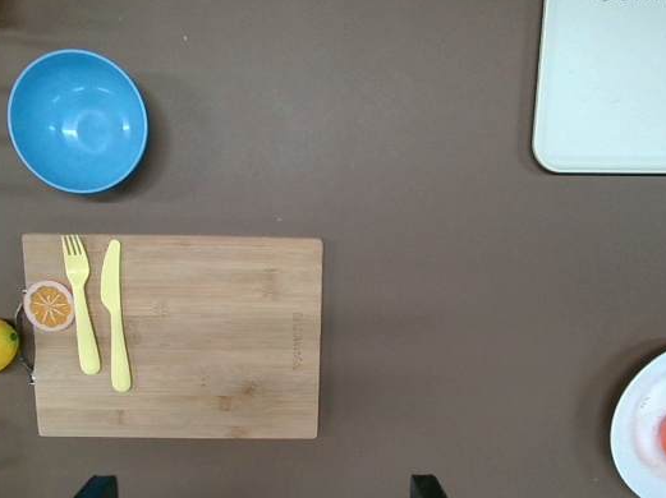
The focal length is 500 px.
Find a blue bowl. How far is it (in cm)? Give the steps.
Location: (78, 118)
Endpoints: (29, 168), (124, 74)
Apparent span = √((124 − 29)² + (168 − 74)²) = 134 px
Actual span ≈ 13.5 cm
Distance from the camera = focal length × actual span / apparent span = 500 × 13.5 / 134 = 50.4 cm
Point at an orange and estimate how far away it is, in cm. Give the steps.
Location: (46, 300)
Endpoints: (24, 306), (73, 306)
Apparent span = 73 − 24 = 49 px
Actual span ≈ 5.4 cm
Distance from the camera = focal length × actual span / apparent span = 500 × 5.4 / 49 = 55.1 cm
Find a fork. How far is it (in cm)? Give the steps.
Location: (76, 256)
Endpoints: (72, 235), (93, 373)
Apparent span = √((93 − 72)² + (373 − 235)²) = 140 px
Actual span ≈ 15.7 cm
Distance from the camera = focal length × actual span / apparent span = 500 × 15.7 / 140 = 56.1 cm
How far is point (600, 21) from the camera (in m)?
0.528
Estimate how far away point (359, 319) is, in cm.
57.8
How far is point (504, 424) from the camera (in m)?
0.606
